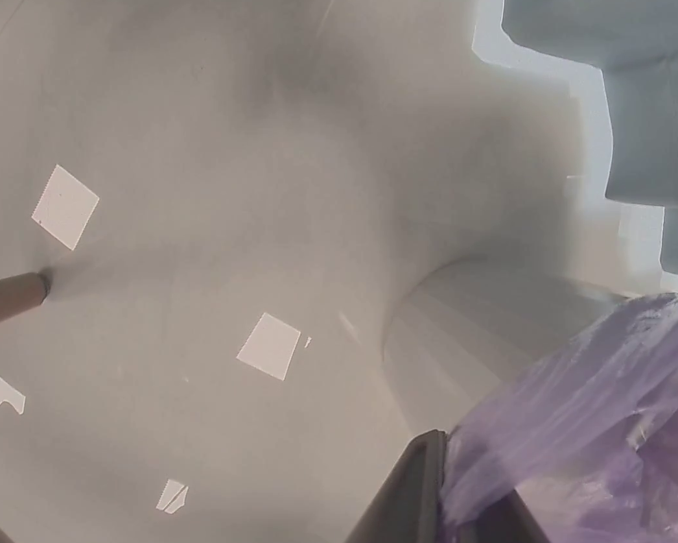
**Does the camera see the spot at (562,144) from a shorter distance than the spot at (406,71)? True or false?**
false

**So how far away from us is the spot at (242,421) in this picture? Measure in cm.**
about 29.8 cm

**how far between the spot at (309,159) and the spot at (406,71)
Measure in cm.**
about 12.0 cm

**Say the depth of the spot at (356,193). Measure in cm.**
about 28.7 cm

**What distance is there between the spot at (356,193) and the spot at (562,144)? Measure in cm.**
about 25.2 cm

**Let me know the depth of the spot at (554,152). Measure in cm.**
about 31.3 cm

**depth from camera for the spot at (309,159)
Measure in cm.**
about 27.1 cm

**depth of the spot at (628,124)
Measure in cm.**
about 25.2 cm

